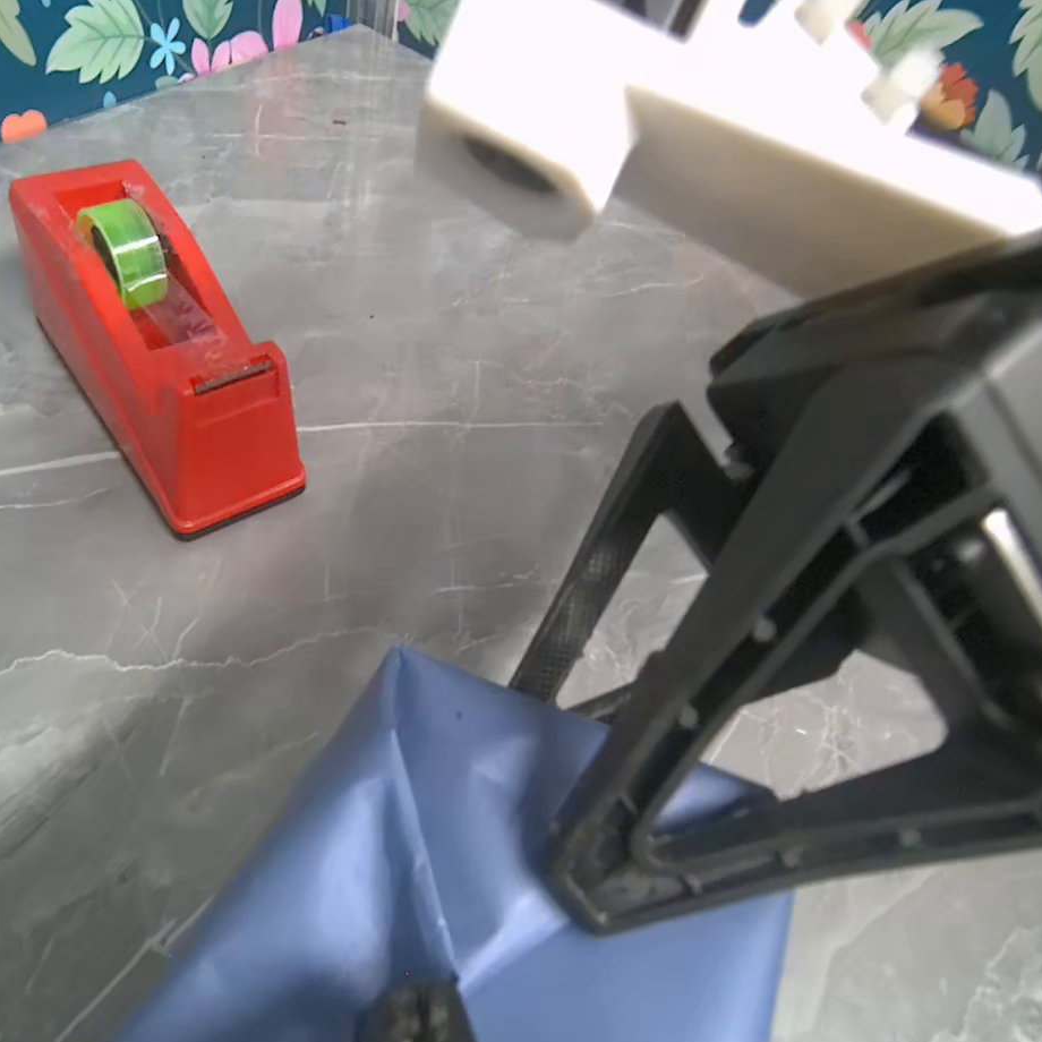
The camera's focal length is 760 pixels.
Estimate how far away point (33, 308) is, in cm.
35.8
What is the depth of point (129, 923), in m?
0.230
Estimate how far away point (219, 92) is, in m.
0.541
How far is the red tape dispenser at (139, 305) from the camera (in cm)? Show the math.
Physical size ≈ 16.2 cm
Edge pixels: (54, 173), (268, 506)
Size in the image = √((268 - 54)² + (506 - 173)²) = 396 px
Depth = focal length × physical size / size in the image = 760 × 16.2 / 396 = 31.1 cm
